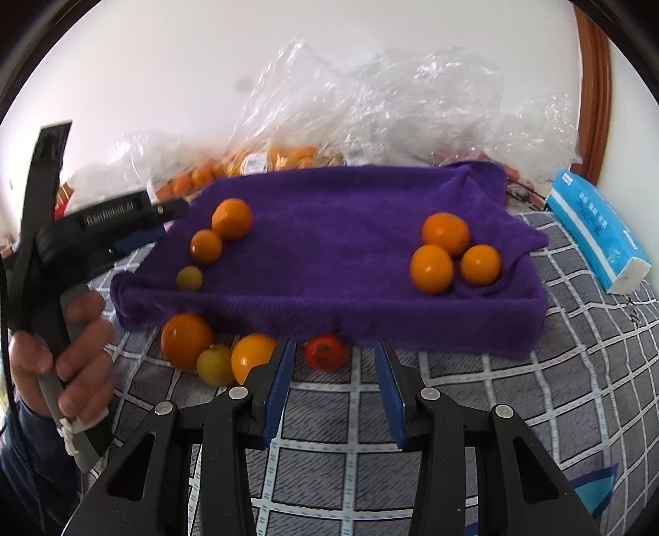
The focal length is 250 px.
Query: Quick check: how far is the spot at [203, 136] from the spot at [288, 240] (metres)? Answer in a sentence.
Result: Measured in 3D, the distance from the spot at [203, 136] to the spot at [288, 240] is 0.382 m.
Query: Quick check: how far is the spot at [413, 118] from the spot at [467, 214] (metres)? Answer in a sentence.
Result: Measured in 3D, the distance from the spot at [413, 118] to the spot at [467, 214] is 0.136 m.
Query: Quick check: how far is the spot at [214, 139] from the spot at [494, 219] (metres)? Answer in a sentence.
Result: Measured in 3D, the distance from the spot at [214, 139] to the spot at [494, 219] is 0.499 m.
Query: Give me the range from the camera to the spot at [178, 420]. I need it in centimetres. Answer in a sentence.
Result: From the lens, the spot at [178, 420] is about 6.1 cm away.
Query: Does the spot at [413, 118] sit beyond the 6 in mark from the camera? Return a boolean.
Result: true
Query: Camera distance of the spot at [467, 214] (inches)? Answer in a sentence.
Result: The spot at [467, 214] is at a depth of 9.0 in.
